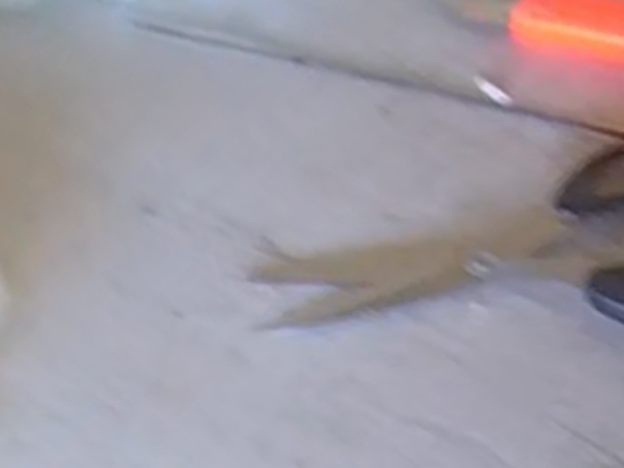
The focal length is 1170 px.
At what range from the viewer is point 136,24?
0.493 m

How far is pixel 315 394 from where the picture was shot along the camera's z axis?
14.28 inches

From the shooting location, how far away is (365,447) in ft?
1.143

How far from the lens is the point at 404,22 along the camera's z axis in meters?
0.488

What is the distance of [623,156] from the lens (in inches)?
16.38

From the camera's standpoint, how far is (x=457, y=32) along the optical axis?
480 millimetres

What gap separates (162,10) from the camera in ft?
1.635

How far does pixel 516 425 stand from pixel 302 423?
2.58 inches

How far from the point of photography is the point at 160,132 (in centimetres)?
44.6

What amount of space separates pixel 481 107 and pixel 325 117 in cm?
5.9

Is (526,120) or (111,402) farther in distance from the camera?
(526,120)

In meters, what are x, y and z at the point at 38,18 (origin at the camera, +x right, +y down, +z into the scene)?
(-0.113, -0.089, 0.496)

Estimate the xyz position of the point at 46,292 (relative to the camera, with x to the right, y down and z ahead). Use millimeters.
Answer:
(-88, 19, 395)

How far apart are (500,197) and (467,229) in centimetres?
2.1

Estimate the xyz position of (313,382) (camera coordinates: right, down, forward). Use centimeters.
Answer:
(0.1, 4.7, 36.6)

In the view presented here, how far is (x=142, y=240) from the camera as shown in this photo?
41.1 cm

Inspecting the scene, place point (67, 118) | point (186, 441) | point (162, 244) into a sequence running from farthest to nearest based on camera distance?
point (67, 118) → point (162, 244) → point (186, 441)

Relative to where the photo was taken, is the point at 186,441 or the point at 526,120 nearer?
the point at 186,441

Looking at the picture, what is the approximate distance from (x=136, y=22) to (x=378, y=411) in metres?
0.218

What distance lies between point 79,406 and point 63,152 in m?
0.112

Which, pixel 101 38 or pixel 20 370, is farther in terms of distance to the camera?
pixel 101 38

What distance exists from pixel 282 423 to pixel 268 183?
0.338ft

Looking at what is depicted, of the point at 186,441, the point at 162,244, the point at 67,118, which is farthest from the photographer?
the point at 67,118
